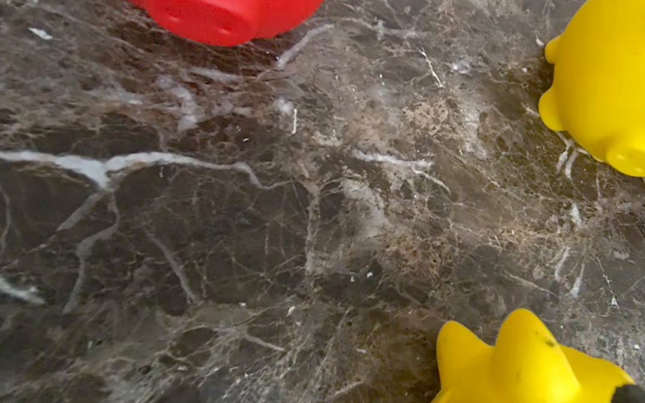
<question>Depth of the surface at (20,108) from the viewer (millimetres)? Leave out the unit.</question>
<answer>180</answer>
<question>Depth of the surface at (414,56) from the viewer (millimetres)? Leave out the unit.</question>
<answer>238</answer>
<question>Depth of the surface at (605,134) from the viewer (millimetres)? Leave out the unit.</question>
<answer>209</answer>
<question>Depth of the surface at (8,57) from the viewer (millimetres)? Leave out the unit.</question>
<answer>183</answer>
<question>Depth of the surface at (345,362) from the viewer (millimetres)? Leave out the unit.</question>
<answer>192</answer>
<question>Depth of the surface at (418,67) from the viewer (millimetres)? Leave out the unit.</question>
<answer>237</answer>
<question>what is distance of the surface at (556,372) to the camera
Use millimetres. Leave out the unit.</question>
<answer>125</answer>
